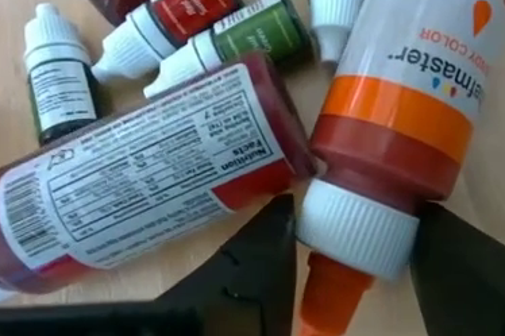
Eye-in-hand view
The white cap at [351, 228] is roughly 0.014 m across.
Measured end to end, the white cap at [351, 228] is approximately 0.025 m.
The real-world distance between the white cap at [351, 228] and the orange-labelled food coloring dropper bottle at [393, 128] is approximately 0.022 m.
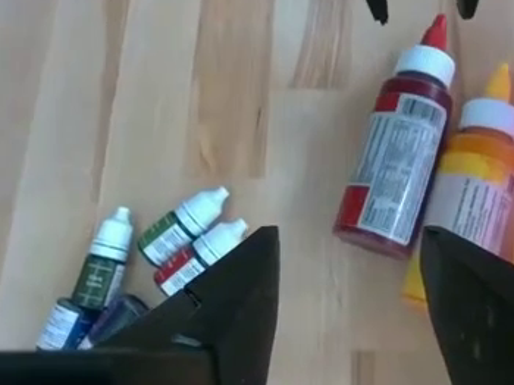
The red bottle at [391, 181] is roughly 0.033 m across.
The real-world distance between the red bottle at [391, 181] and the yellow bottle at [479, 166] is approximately 0.037 m.
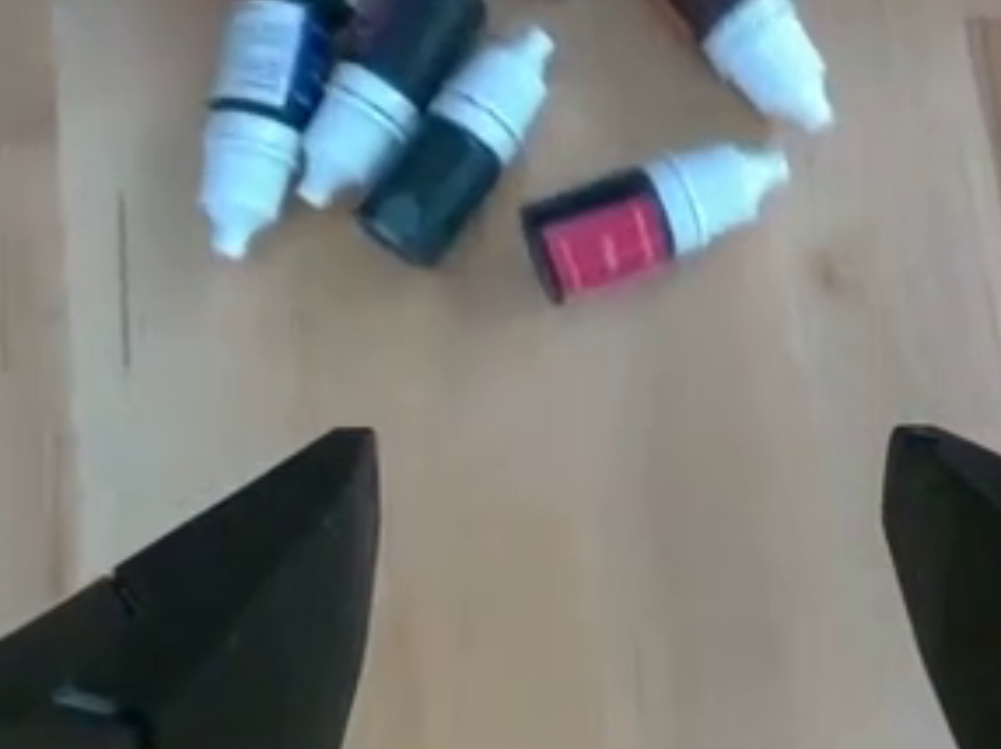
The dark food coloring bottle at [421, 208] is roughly 0.016 m across.
